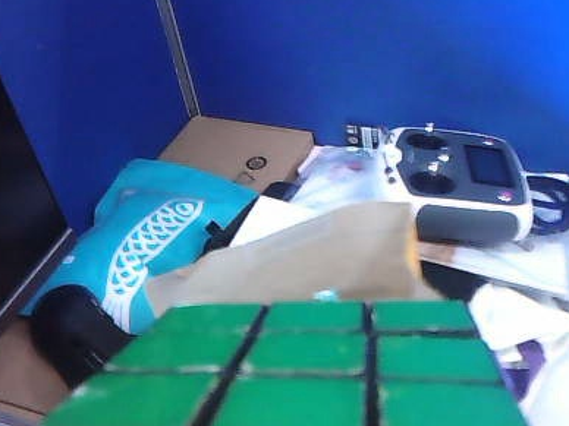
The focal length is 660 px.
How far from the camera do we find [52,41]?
2.117ft

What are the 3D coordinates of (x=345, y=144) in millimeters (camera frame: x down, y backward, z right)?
(-87, -836, 76)

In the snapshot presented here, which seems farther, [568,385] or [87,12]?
[87,12]

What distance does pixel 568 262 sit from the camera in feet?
2.08

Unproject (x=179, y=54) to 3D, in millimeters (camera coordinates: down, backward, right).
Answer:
(-196, -840, -128)

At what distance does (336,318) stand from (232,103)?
0.77 meters

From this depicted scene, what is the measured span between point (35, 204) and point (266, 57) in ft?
1.09

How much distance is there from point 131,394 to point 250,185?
69.4 cm

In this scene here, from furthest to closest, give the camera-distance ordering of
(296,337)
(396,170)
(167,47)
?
(167,47) → (396,170) → (296,337)

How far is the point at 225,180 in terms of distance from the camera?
761mm

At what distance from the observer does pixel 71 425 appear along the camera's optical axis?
0.08m

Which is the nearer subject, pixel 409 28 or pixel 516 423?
pixel 516 423

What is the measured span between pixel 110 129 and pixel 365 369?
0.70 m

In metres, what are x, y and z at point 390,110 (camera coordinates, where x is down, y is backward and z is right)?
(-0.121, -0.769, 0.124)

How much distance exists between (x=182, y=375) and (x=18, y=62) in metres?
0.58

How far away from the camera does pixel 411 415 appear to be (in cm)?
8.2

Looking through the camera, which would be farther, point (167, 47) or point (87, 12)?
point (167, 47)

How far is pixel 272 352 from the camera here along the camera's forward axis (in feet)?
0.35

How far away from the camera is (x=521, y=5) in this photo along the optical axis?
24.26 inches

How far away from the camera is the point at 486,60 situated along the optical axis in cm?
67.2

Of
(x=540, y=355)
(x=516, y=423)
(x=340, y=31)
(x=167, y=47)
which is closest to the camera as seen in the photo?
(x=516, y=423)

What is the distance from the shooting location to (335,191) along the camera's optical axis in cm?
71.3

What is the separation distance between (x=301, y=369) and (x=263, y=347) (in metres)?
0.01
